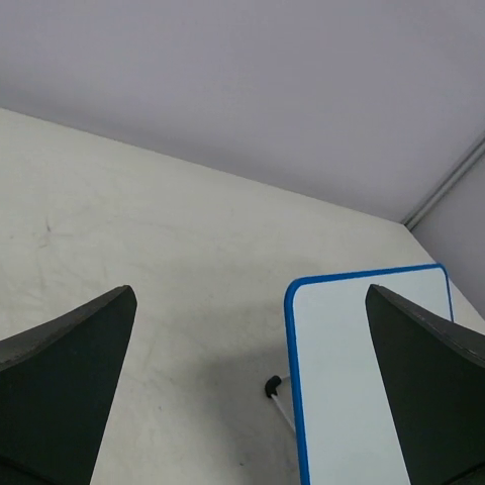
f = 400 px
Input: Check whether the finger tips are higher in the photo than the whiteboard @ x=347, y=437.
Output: Yes.
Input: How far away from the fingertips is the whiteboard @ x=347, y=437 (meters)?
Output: 0.224 m, roughly.
